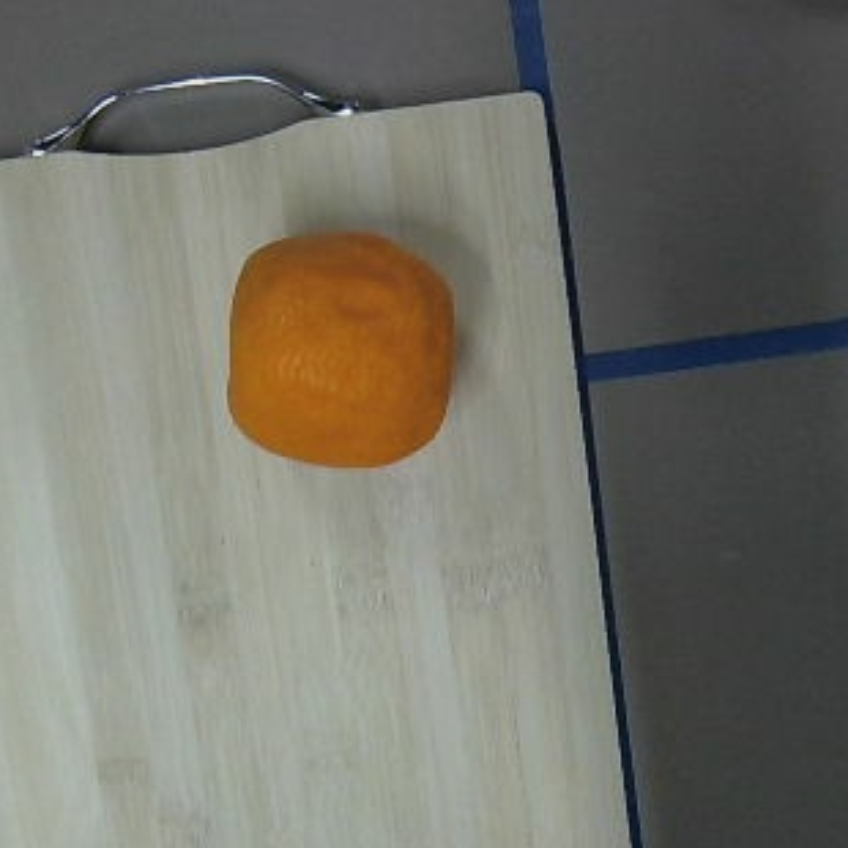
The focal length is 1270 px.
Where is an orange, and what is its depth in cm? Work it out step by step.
Location: (340, 335)
Edge pixels: (340, 233), (340, 466)
Size in the image = 466 - 233 = 233 px
Actual size ~ 7.0 cm
Distance from the camera = focal length * actual size / size in the image = 1270 * 7.0 / 233 = 38.2 cm
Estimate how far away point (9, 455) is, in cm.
44.3
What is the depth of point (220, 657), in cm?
45.4
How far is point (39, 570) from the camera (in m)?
0.450
